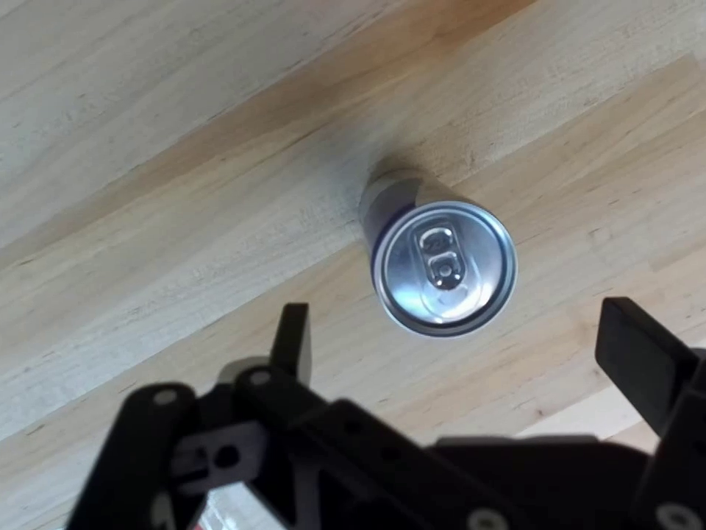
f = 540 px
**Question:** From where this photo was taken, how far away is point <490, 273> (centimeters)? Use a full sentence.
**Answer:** Point <490, 273> has a depth from the camera of 19.5 centimeters.

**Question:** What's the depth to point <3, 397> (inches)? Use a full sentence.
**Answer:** Point <3, 397> appears at a camera distance of 13.0 inches.

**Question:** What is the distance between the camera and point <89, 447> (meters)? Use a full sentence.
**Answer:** Measured from the camera, point <89, 447> is 0.341 meters away.

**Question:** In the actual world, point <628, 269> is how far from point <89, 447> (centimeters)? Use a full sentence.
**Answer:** The actual distance between point <628, 269> and point <89, 447> is close to 35.3 centimeters.

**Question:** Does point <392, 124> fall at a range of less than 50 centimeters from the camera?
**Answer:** Yes.

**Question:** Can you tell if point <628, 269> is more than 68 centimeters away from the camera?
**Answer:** No.

